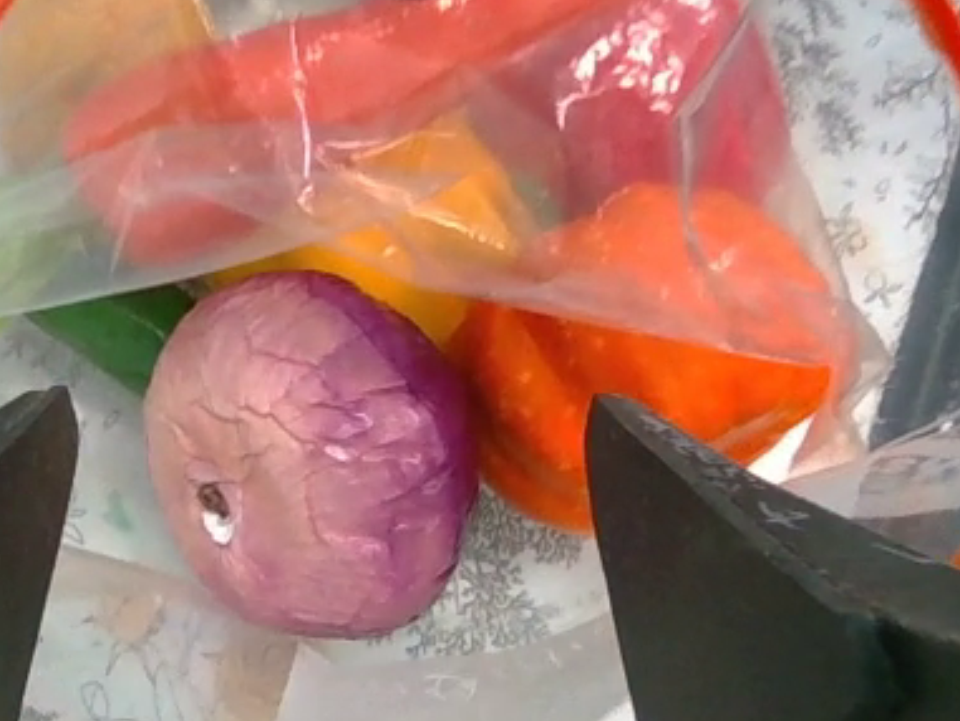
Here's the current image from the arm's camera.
Input: Seen from the camera, in which direction would pushing the orange pumpkin sideways first bring it nearer to the purple onion: left or right? Answer in JSON.
Output: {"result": "left"}
Input: Would the purple onion be cut away before the middle if you cropped the photo bit by bit from its right side? Answer in JSON.
Output: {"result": "no"}
Input: If a printed copy of the photo were rotated by 180 degrees once, where would the orange pumpkin be, left or right? Answer in JSON.
Output: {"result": "left"}
